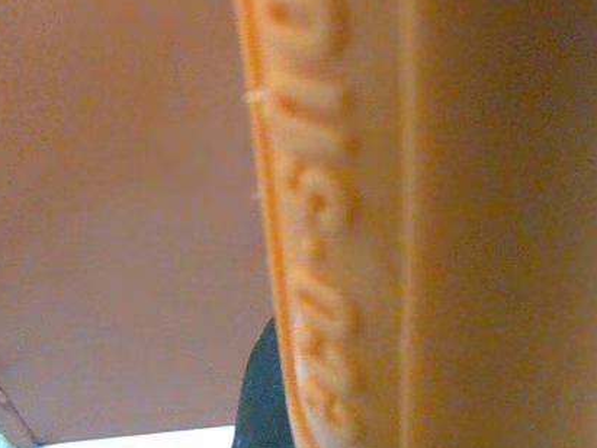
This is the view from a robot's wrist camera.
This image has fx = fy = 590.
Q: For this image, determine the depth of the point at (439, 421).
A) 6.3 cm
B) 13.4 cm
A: A
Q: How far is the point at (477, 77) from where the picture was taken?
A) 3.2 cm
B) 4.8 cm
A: B
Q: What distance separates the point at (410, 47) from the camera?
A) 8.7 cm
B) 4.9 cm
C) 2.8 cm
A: B
